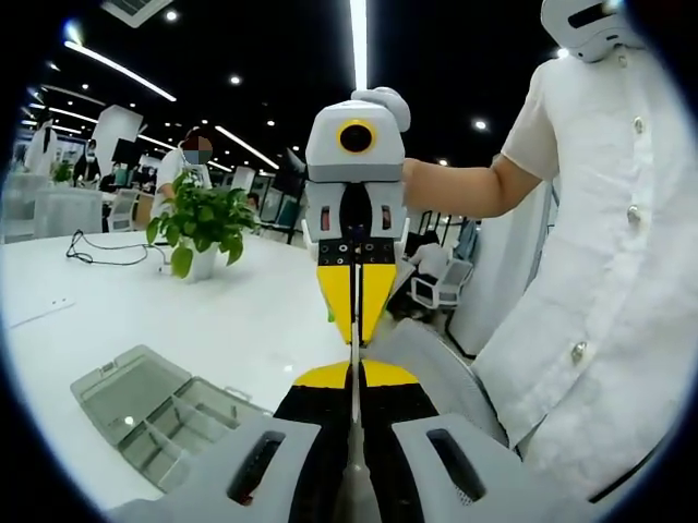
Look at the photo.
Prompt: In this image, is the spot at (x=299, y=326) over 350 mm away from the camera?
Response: yes

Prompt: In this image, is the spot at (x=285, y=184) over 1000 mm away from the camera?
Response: yes

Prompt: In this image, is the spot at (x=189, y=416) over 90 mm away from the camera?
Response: yes

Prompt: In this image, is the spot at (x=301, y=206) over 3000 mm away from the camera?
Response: no

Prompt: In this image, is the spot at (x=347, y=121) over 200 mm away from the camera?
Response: no

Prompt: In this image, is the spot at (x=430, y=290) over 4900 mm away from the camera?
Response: no

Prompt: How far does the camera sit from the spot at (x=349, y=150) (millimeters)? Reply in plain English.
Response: Close to 154 mm.

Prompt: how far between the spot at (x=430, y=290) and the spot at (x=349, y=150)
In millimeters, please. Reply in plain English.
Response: It comes to 2302 mm.

